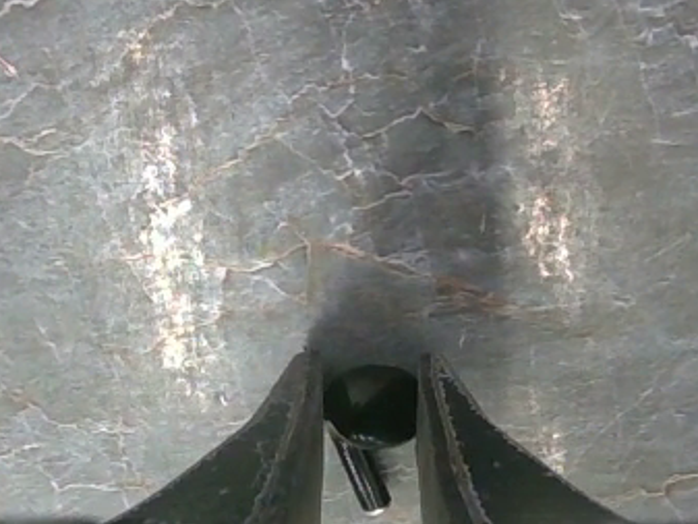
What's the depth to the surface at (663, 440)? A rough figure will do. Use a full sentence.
The depth of the surface at (663, 440) is 0.15m.
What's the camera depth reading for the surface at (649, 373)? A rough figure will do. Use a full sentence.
The depth of the surface at (649, 373) is 0.15m.
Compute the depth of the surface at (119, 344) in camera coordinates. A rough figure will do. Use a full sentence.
The surface at (119, 344) sits 0.15m from the camera.
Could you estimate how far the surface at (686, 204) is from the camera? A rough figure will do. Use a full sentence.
The camera sees the surface at (686, 204) at a depth of 0.14m.
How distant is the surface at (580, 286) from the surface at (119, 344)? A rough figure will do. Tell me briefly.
Straight-line distance, the surface at (119, 344) to the surface at (580, 286): 0.09m.
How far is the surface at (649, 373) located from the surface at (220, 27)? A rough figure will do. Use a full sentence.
The direct distance between the surface at (649, 373) and the surface at (220, 27) works out to 0.10m.
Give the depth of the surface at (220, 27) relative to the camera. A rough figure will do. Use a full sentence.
The surface at (220, 27) sits 0.13m from the camera.
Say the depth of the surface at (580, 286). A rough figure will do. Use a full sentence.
From the lens, the surface at (580, 286) is about 0.14m away.
